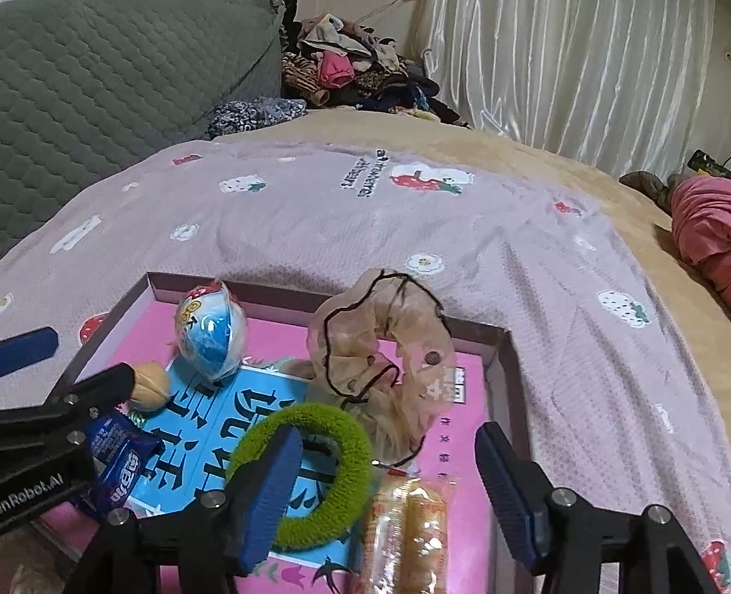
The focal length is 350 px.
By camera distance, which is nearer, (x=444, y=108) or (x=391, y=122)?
(x=391, y=122)

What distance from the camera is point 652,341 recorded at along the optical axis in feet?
0.906

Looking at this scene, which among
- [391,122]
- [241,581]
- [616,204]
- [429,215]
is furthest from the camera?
[391,122]

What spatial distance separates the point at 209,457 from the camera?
17.3cm

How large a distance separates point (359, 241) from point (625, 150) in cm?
268.9

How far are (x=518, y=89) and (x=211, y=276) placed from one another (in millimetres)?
2325

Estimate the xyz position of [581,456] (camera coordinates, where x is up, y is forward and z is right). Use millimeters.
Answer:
(-103, 180, 144)

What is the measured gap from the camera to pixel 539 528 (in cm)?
5.8

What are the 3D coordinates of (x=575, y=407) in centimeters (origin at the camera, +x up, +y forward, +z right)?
(-7.7, 21.1, 15.4)

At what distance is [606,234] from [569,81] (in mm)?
2075

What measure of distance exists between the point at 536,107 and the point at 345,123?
1.631 metres

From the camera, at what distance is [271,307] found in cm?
26.3

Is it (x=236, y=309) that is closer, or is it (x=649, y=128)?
(x=236, y=309)

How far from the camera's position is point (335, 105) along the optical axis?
147.3 centimetres

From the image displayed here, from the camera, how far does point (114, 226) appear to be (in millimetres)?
381

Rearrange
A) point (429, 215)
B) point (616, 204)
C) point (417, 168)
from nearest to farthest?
point (429, 215) → point (417, 168) → point (616, 204)

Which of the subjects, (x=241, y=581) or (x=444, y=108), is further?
(x=444, y=108)

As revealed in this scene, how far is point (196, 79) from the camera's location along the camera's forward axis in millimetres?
828

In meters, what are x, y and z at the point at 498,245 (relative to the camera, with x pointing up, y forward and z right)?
(0.062, 0.372, 0.150)

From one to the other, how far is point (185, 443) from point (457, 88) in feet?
7.713

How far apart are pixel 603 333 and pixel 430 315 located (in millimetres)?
211

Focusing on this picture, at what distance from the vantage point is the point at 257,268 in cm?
30.4

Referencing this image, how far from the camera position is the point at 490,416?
0.206 m
